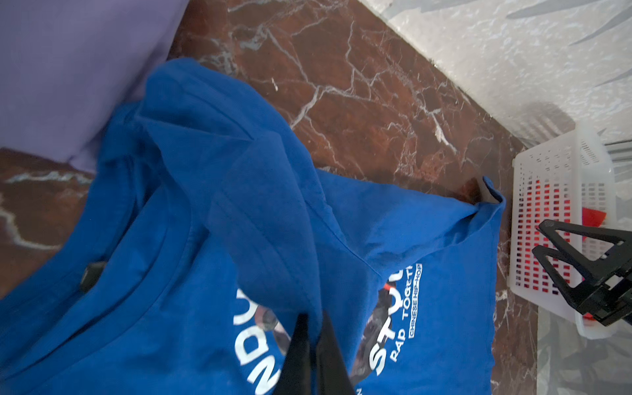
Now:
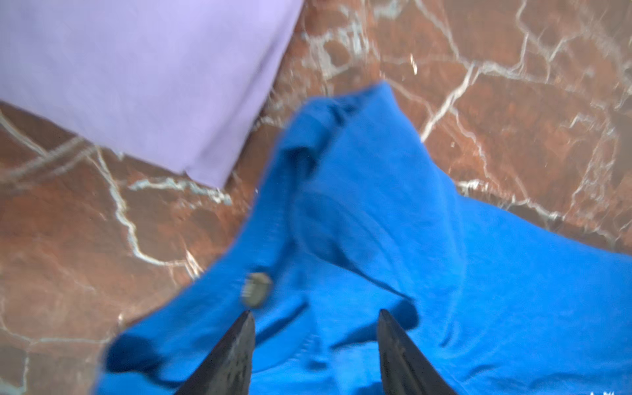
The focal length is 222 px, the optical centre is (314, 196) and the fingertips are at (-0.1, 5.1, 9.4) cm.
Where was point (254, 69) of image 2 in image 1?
[131, 81]
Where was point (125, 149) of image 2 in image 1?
[6, 144]
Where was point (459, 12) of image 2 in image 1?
[305, 50]
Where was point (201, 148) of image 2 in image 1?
[81, 139]
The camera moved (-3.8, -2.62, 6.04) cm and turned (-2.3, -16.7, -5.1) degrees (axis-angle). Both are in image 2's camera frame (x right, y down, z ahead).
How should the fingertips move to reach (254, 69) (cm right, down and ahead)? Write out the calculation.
Same point in image 1: (131, 81)
Lens distortion: small
Corrected for the turn = (131, 81) rotated by (2.3, 16.7, 5.1) degrees = (227, 78)
Parallax in x = 227 - 254 = -27 px
Pixels from centre = 227 - 314 = -87 px
Depth = (focal length * move right - pixels from centre * move ahead) / parallax = (222 * (-3.8) - (-87) * 6.04) / (-27) = (-843.6 - (-525.48)) / (-27) = -318.12 / (-27) = 11.8 cm
Right of the camera: about -3.2 cm
Down from the camera: about -6.3 cm
From the fingertips = (right, down, depth) - fingertips = (-3.2, -6.3, 11.8) - (-0.1, 5.1, 9.4) = (-3.1, -11.4, 2.4) cm
Between the fingers? no
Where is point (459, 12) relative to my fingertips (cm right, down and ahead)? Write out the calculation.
Same point in image 1: (305, 50)
Lens distortion: small
Corrected for the turn = (305, 50) rotated by (2.3, 16.7, 5.1) degrees = (386, 33)
Parallax in x = 386 - 459 = -73 px
Pixels from centre = 386 - 314 = 72 px
Depth = (focal length * move right - pixels from centre * move ahead) / parallax = (222 * (-3.8) - 72 * 6.04) / (-73) = (-843.6 - 434.88) / (-73) = -1278.48 / (-73) = 17.5 cm
Right of the camera: about 11.5 cm
Down from the camera: about -13.6 cm
From the fingertips = (right, down, depth) - fingertips = (11.5, -13.6, 17.5) - (-0.1, 5.1, 9.4) = (11.6, -18.7, 8.1) cm
Between the fingers? no
